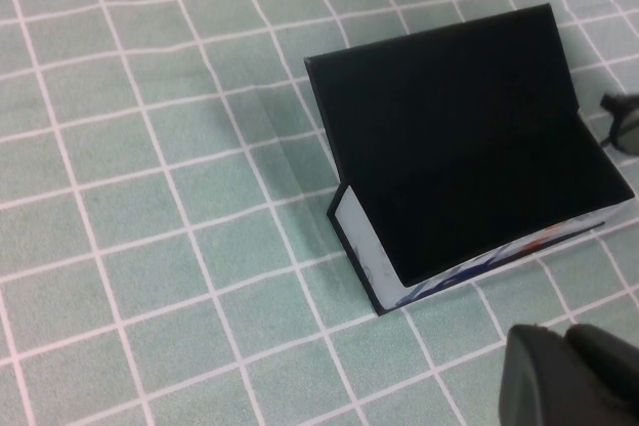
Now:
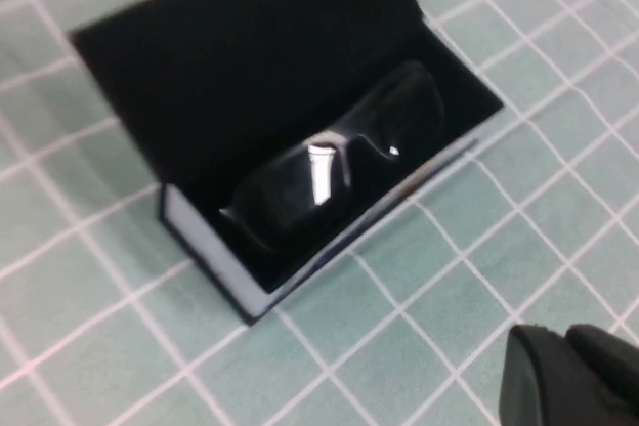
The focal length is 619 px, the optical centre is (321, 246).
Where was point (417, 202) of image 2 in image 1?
[539, 259]
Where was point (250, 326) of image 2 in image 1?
[379, 315]
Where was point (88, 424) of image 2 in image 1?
[247, 347]
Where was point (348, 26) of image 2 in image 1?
[516, 103]
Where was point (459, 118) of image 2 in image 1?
[593, 196]
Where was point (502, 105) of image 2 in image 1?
[632, 197]
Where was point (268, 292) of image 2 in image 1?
[405, 286]
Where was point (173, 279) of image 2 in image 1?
[329, 262]
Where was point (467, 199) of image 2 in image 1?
[584, 268]
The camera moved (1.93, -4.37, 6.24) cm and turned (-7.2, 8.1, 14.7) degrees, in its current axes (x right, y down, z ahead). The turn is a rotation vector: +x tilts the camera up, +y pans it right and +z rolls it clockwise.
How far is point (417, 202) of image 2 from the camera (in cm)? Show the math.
Same point in image 1: (539, 259)
Lens distortion: small
Corrected for the turn = (539, 259) rotated by (7.2, -8.1, -14.7) degrees = (434, 139)
Shift in y = 139 − 202 = -63 px
Pixels from centre = 139 − 246 = -107 px
Depth = (focal length × move down − pixels from centre × move ahead) ÷ shift = (619 × (-4.37) − (-107) × 6.24) ÷ (-63) = (-2705.03 − (-667.68)) ÷ (-63) = -2037.35 ÷ (-63) = 32.3 cm
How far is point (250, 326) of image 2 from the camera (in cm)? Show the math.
Same point in image 1: (379, 315)
Lens distortion: small
Corrected for the turn = (379, 315) rotated by (7.2, -8.1, -14.7) degrees = (298, 232)
Shift in y = 232 − 326 = -94 px
Pixels from centre = 232 − 246 = -14 px
Depth = (focal length × move down − pixels from centre × move ahead) ÷ shift = (619 × (-4.37) − (-14) × 6.24) ÷ (-94) = (-2705.03 − (-87.36)) ÷ (-94) = -2617.67 ÷ (-94) = 27.8 cm
